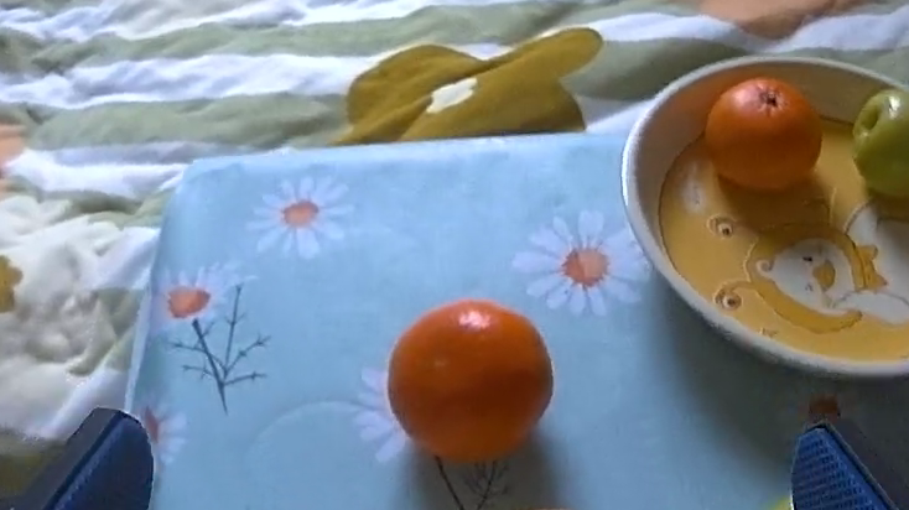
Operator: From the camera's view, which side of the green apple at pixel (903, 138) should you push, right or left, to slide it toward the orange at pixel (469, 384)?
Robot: Right.
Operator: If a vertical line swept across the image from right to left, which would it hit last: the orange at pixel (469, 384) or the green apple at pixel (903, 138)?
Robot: The orange.
